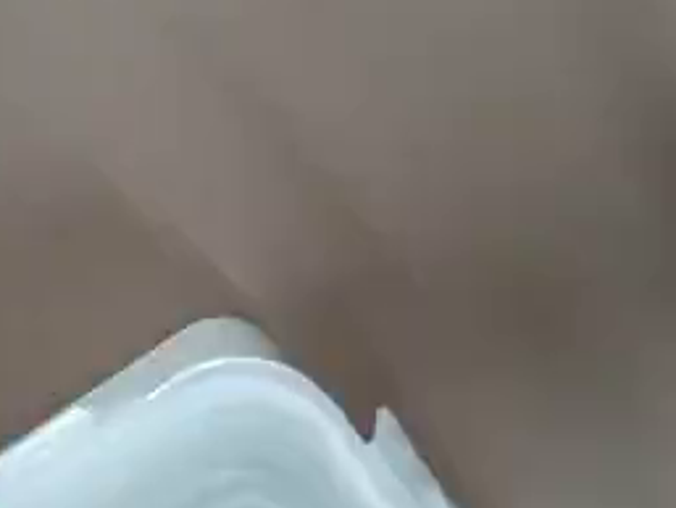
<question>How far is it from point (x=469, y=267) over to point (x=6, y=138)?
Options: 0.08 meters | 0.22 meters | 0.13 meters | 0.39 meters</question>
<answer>0.13 meters</answer>
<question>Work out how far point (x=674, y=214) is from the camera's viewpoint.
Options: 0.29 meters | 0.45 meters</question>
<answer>0.29 meters</answer>
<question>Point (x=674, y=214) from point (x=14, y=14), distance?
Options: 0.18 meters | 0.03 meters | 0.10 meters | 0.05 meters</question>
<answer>0.18 meters</answer>
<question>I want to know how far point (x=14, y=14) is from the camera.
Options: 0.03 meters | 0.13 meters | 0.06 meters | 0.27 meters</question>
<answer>0.27 meters</answer>
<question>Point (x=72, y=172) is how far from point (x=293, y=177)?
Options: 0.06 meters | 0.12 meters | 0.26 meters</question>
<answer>0.06 meters</answer>
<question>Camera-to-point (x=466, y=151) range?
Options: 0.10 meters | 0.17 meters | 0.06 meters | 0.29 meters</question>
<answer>0.29 meters</answer>
